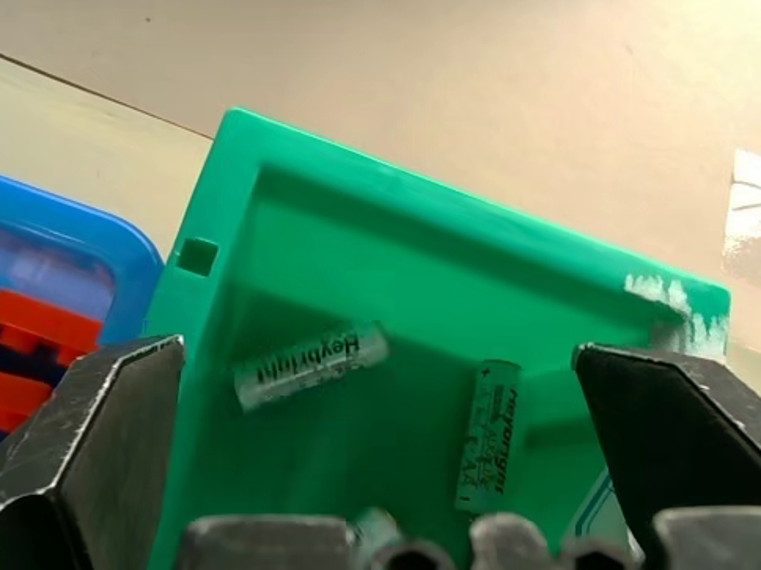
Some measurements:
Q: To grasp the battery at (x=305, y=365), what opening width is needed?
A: 0.5 inches.
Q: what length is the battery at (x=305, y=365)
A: 1.9 inches.
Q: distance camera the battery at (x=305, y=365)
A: 7.5 inches.
